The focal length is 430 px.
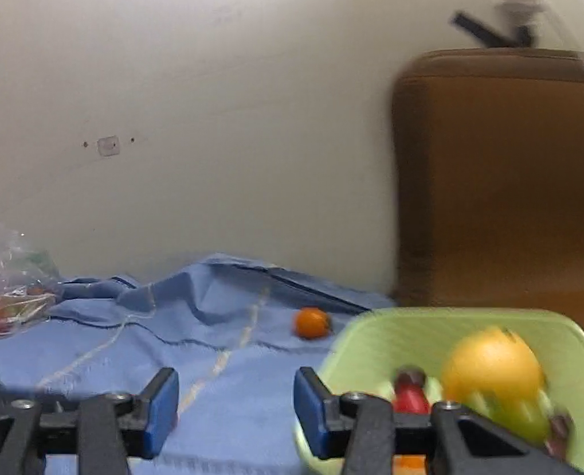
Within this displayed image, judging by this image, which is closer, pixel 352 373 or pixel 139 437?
pixel 139 437

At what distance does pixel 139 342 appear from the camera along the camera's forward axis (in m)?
0.413

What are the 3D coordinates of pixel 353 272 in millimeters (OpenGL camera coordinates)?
(70, -38, -482)

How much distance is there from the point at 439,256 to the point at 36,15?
61.5cm

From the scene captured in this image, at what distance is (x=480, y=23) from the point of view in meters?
0.370

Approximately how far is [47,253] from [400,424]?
574mm

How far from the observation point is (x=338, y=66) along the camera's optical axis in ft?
1.380

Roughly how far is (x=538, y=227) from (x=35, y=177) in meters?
0.655

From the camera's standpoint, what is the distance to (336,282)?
49.0 cm

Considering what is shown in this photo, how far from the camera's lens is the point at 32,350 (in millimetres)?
415

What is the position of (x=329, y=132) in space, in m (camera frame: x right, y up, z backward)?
(0.041, 0.111, -0.444)

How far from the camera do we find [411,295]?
44.6 cm

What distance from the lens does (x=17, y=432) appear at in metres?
0.064

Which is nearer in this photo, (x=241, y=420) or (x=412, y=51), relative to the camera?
(x=241, y=420)

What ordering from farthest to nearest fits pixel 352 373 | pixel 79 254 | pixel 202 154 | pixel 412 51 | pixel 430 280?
pixel 79 254
pixel 202 154
pixel 430 280
pixel 412 51
pixel 352 373

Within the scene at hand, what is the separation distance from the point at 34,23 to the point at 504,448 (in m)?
0.674

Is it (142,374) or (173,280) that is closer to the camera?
(142,374)

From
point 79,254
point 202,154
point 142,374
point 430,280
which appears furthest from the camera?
point 79,254

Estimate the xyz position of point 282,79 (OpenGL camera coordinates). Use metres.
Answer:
(-0.006, 0.169, -0.438)

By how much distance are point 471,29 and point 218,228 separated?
1.205 ft

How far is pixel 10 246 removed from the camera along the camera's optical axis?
1.587 feet

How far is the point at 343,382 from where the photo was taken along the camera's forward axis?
0.256 m

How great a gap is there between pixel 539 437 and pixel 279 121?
1.256 ft
